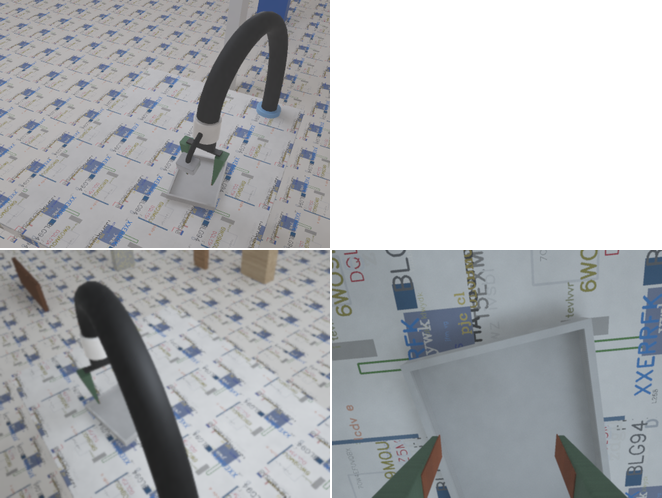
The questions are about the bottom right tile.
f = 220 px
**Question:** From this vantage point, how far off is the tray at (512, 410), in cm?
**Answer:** 19.3 centimeters.

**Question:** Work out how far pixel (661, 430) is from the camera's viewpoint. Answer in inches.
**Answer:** About 8.0 inches from the camera.

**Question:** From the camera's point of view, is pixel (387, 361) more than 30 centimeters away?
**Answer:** No

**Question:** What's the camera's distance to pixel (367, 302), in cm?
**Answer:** It's about 16.9 centimeters away.

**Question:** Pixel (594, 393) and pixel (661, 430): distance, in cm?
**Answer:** About 8.8 centimeters.

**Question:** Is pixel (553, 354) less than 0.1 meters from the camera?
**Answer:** No

